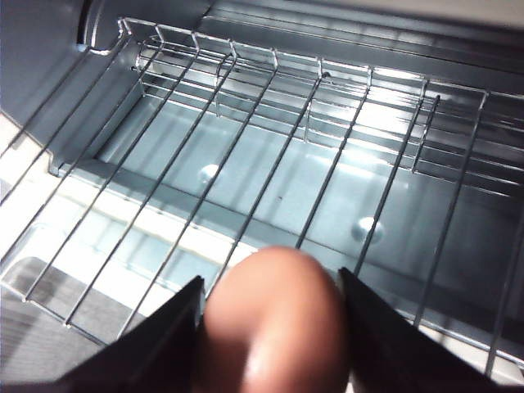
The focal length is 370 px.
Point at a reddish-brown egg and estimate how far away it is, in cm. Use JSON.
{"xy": [273, 333], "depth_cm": 8.5}
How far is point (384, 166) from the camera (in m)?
0.217
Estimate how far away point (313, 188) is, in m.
0.217
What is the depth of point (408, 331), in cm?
8.2
